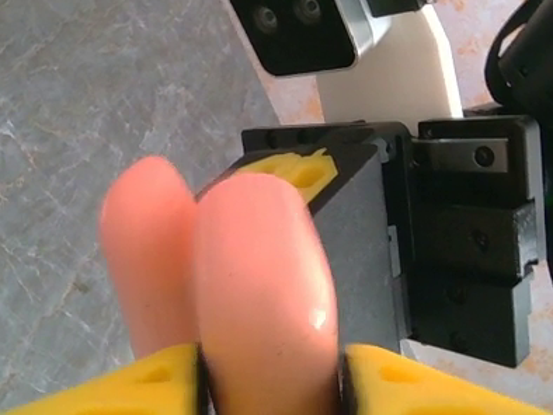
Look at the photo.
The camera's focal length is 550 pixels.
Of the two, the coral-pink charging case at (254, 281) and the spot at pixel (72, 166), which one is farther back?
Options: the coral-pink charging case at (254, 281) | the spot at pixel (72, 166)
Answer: the spot at pixel (72, 166)
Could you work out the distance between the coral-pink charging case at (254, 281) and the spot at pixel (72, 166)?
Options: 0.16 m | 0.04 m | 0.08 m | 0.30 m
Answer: 0.30 m
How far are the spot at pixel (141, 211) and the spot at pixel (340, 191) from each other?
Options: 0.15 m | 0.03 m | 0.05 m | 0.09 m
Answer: 0.05 m
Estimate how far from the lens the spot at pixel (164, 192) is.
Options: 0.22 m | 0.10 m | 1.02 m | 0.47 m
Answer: 0.10 m
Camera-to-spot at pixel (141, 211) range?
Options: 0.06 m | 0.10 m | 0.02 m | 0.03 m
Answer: 0.10 m
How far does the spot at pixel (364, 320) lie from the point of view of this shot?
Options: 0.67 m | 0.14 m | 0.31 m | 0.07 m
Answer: 0.14 m
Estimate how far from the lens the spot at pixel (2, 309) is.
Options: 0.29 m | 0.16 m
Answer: 0.29 m
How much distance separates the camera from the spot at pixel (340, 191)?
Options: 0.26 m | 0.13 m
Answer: 0.13 m
